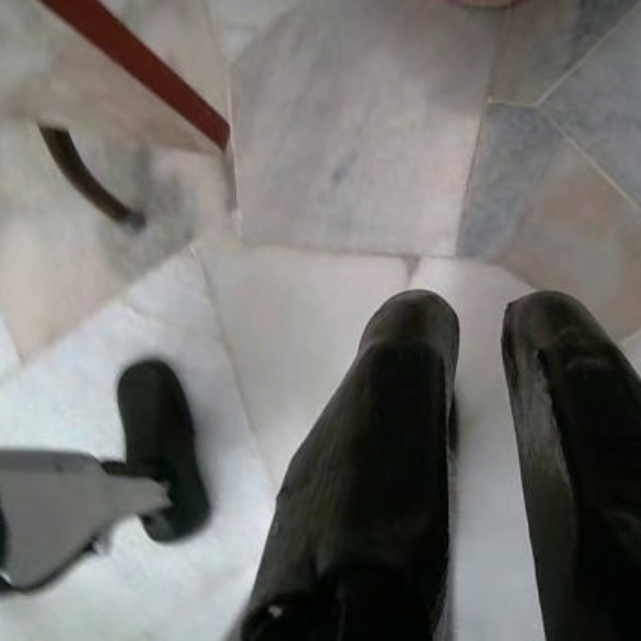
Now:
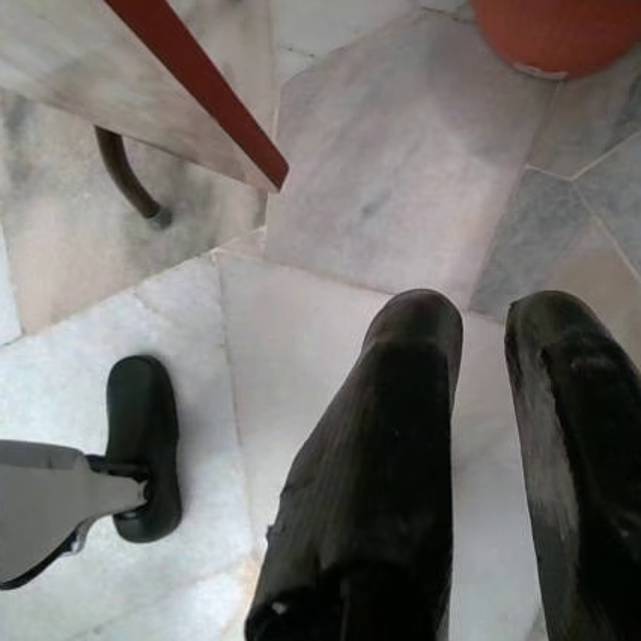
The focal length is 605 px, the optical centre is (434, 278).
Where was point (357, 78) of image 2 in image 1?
[302, 45]
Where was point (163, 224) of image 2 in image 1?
[137, 228]
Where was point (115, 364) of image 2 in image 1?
[118, 374]
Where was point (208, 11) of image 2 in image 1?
[142, 5]
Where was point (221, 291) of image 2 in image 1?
[207, 282]
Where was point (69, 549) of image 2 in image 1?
[94, 551]
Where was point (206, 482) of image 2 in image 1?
[228, 474]
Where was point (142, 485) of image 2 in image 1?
[165, 486]
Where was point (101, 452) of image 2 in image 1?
[120, 460]
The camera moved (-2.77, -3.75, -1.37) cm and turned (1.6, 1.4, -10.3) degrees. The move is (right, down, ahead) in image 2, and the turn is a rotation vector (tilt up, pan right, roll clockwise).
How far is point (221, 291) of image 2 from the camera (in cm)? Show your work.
In image 1: (207, 282)
Lens distortion: small
With the camera's turn undone = (207, 282) rotated by (-1.6, -1.4, 10.3) degrees = (192, 257)
Shift in y = 257 - 291 = -34 px
Pixels from centre = 257 - 278 = -21 px
Depth = (focal length * move down - pixels from centre * move ahead) / shift = (605 * (-3.75) - (-21) * (-1.37)) / (-34) = (-2268.75 - 28.77) / (-34) = -2297.52 / (-34) = 67.6 cm
